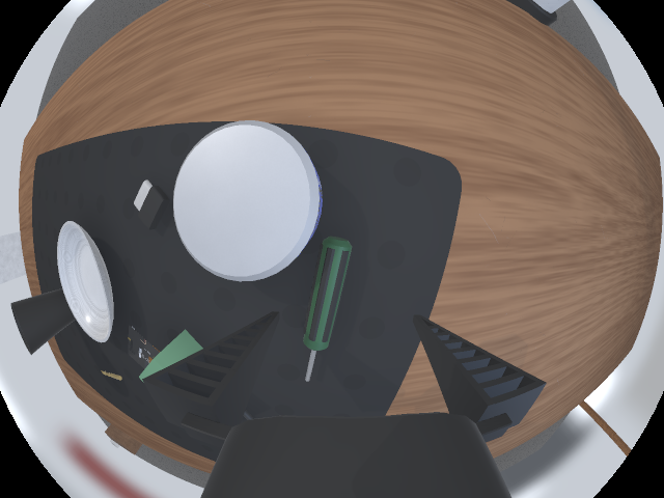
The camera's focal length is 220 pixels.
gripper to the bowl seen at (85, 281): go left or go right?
Left.
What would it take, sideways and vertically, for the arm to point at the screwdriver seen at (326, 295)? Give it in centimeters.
Left by 1.2 centimeters, up by 1.5 centimeters.
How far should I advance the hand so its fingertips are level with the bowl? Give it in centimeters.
Around 0.7 centimeters.
